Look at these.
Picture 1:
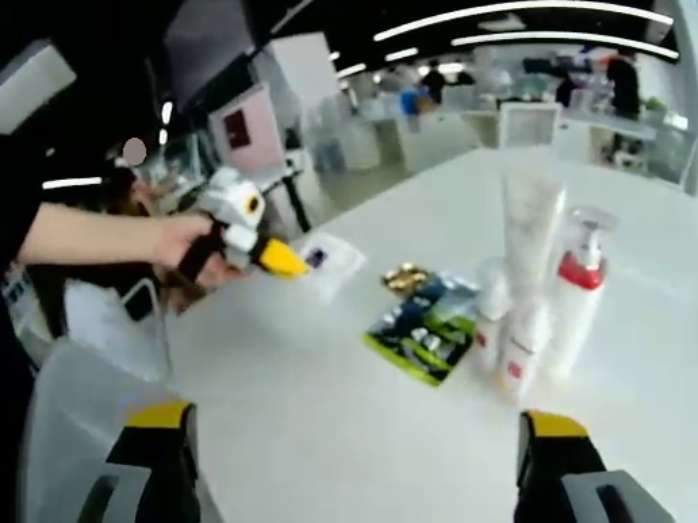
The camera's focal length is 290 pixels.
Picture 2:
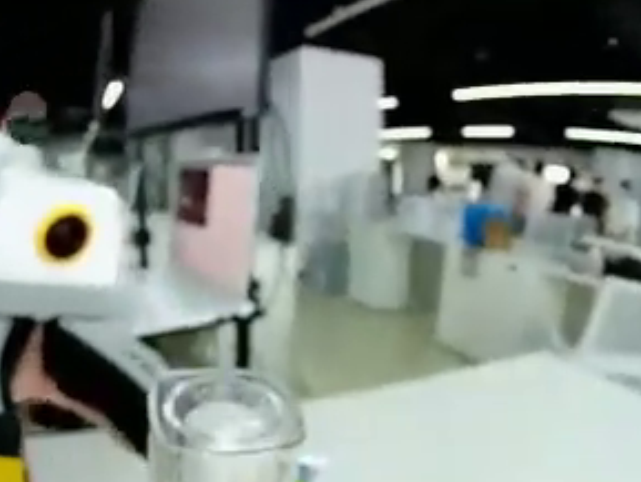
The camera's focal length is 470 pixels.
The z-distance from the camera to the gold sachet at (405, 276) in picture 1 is 424 millimeters.
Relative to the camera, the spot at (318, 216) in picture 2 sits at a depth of 4731 millimeters.
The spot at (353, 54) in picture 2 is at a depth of 5070 millimeters.
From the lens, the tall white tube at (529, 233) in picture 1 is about 193 millimeters away.
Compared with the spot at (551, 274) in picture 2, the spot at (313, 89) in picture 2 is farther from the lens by 2301 millimeters.
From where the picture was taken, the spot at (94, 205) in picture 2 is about 183 millimeters away.
